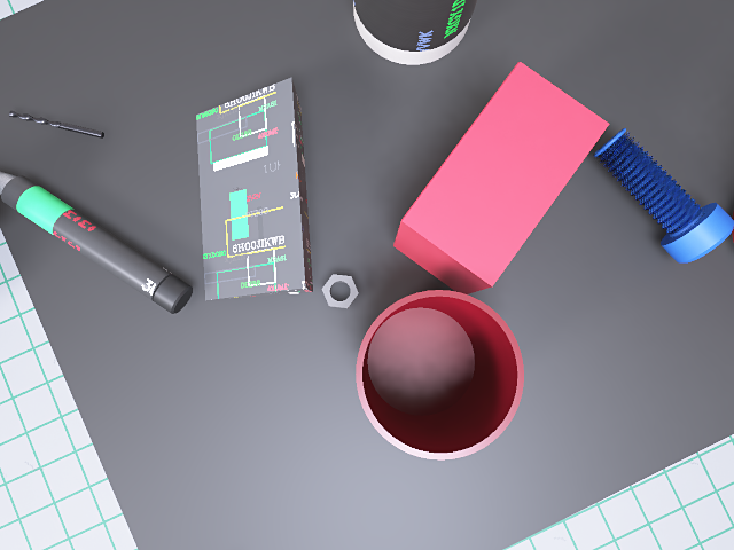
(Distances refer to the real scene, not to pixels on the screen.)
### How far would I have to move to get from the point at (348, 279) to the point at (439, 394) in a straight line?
73 millimetres.

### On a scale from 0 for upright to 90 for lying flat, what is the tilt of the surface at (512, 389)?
2 degrees.

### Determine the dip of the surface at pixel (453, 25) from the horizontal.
90 degrees.

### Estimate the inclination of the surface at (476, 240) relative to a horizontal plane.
0 degrees.

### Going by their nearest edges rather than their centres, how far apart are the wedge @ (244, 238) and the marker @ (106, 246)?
6 millimetres.

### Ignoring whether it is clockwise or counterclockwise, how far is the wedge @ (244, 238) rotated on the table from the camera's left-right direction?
86 degrees.

